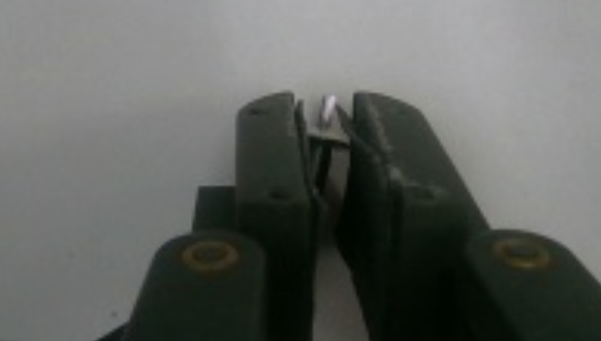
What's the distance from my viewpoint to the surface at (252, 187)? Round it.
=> 8 cm
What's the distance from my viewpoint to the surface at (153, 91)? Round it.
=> 11 cm
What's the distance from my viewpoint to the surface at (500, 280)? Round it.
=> 7 cm
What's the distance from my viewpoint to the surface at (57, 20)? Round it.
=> 11 cm
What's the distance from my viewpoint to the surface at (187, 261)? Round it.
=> 7 cm
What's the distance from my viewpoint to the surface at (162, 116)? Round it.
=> 11 cm
